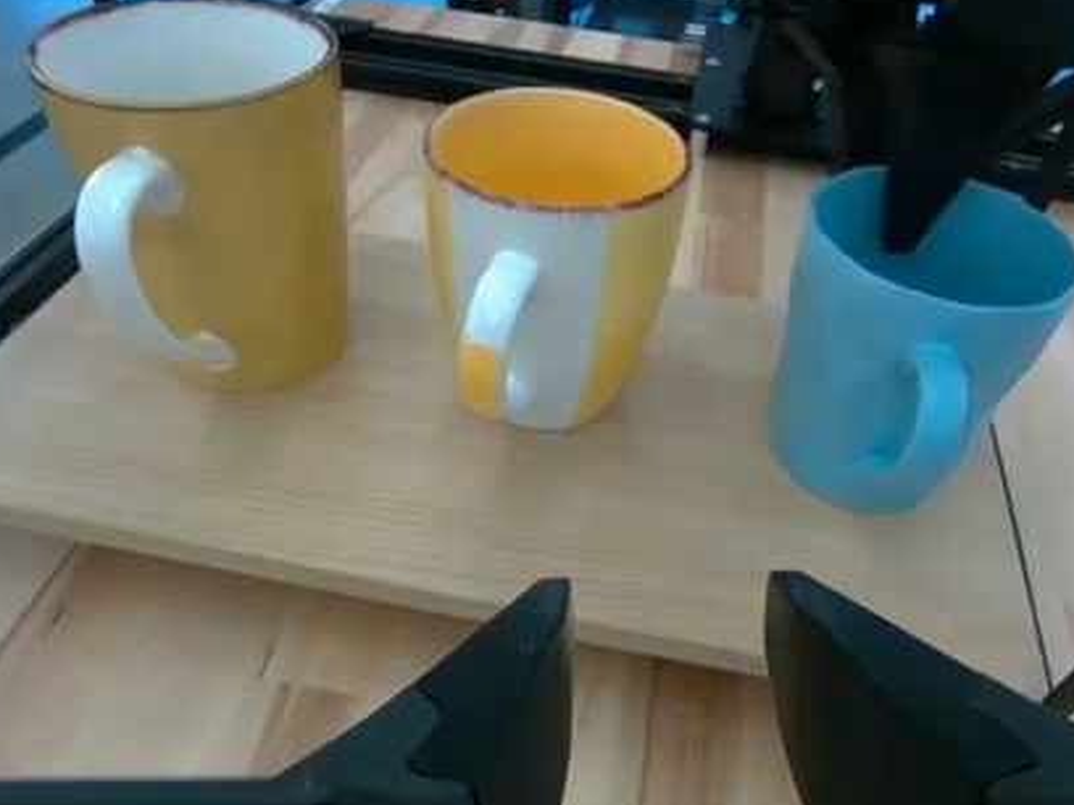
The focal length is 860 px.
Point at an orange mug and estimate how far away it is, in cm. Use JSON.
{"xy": [554, 245], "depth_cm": 25.2}
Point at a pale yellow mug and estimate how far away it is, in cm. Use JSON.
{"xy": [211, 193], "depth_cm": 26.2}
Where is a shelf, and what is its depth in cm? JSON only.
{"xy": [396, 509], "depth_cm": 30.3}
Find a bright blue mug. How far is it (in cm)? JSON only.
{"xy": [909, 338], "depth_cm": 26.3}
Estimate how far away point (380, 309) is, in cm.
38.0
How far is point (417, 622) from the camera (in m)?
0.32
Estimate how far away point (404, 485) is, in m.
0.31
